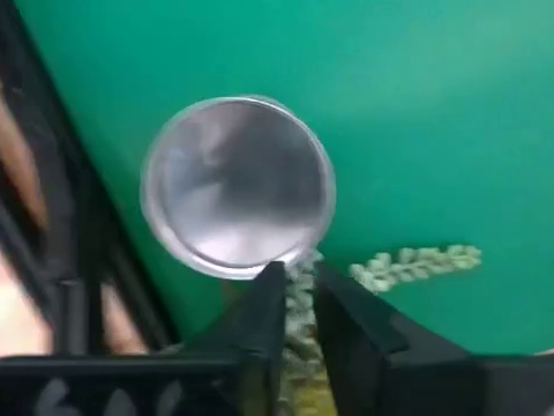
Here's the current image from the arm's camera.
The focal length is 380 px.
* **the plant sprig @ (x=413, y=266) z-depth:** 27.1 centimetres
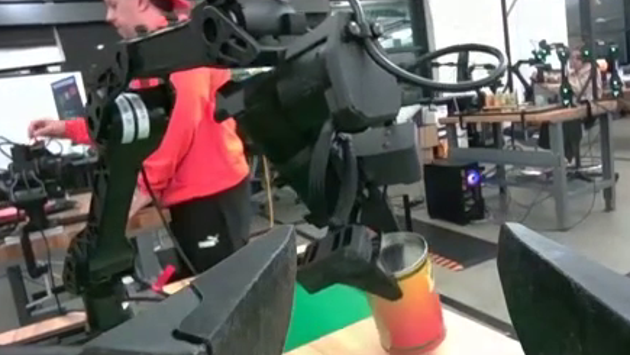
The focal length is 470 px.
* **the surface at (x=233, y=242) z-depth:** 149.3 centimetres
